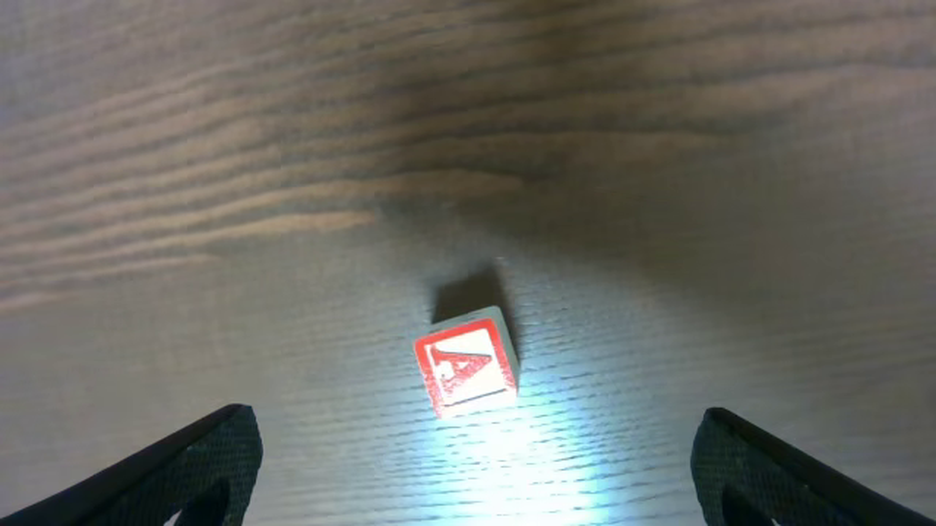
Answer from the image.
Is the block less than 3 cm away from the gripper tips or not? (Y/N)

N

